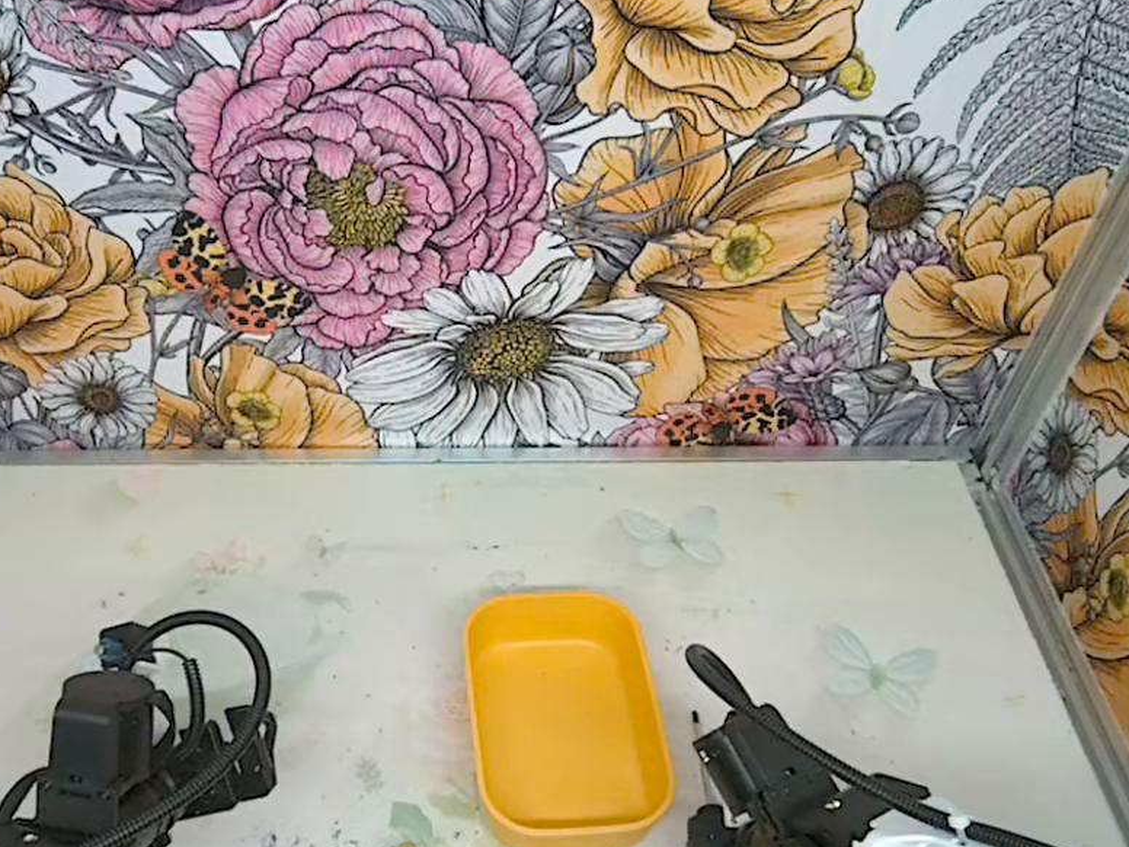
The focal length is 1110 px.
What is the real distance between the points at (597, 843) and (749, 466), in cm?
54.4
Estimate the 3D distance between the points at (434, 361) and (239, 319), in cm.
21.0
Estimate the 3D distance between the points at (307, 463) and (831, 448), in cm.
60.9
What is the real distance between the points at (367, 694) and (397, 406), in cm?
35.6
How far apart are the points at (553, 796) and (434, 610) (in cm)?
25.6
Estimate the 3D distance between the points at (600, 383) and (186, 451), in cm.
48.0
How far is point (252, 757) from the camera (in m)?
0.801
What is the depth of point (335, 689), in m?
1.047
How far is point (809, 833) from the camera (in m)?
0.668
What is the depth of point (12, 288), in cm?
110.8
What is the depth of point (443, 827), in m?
0.958
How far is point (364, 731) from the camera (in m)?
1.021
